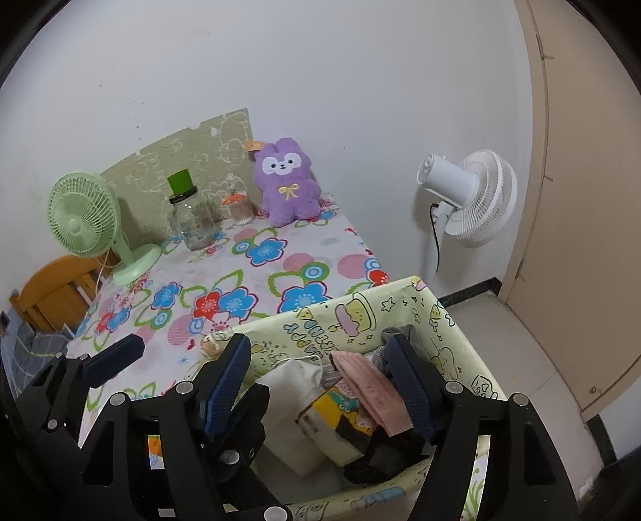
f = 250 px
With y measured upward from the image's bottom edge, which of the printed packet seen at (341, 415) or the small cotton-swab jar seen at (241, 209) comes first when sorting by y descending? the small cotton-swab jar
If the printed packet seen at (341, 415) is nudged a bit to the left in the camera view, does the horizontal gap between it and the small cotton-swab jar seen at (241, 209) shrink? yes
